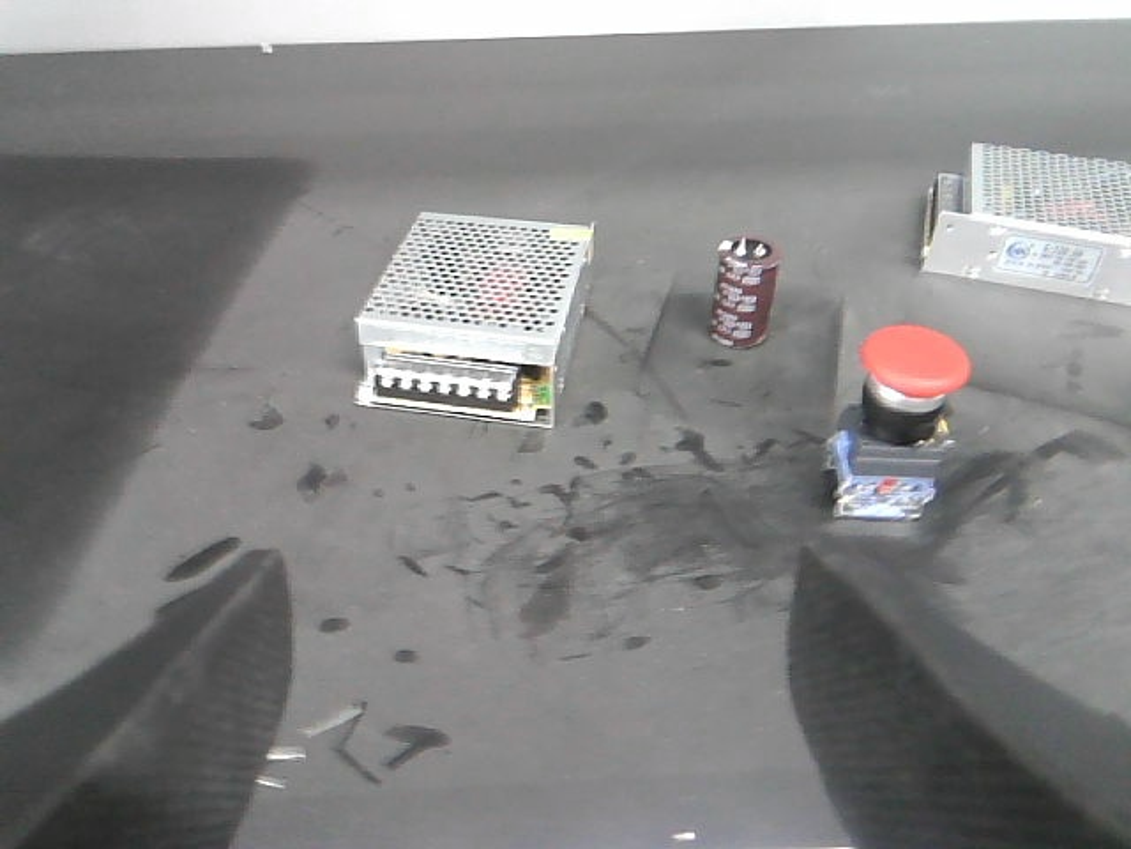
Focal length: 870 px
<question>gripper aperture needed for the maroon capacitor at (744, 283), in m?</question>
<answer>roughly 0.029 metres</answer>
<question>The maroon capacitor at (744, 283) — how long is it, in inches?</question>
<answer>roughly 2.2 inches</answer>
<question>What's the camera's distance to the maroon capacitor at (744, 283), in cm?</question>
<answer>roughly 43.1 centimetres</answer>
